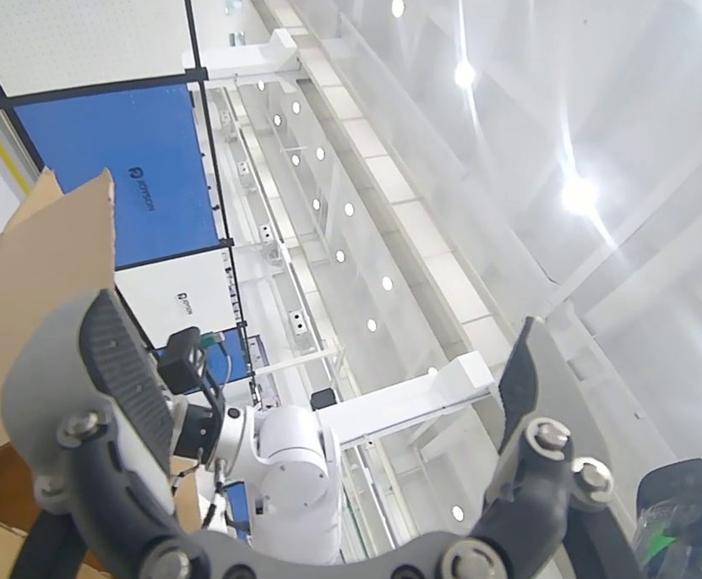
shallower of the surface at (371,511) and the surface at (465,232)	the surface at (465,232)
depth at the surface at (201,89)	7.6 ft
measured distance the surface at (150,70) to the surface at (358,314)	19.0 ft
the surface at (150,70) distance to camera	7.0 ft
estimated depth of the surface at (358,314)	24.7 ft
